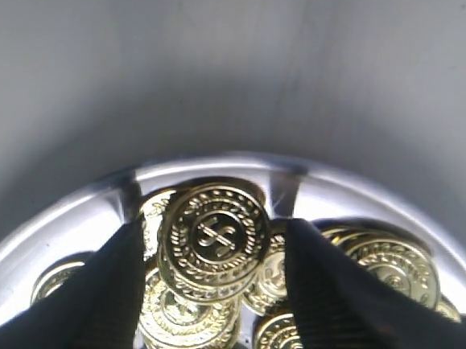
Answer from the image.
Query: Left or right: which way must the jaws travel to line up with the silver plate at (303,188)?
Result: right
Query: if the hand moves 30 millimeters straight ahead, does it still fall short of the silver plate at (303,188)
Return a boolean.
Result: false
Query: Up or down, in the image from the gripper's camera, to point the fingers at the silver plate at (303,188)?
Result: up
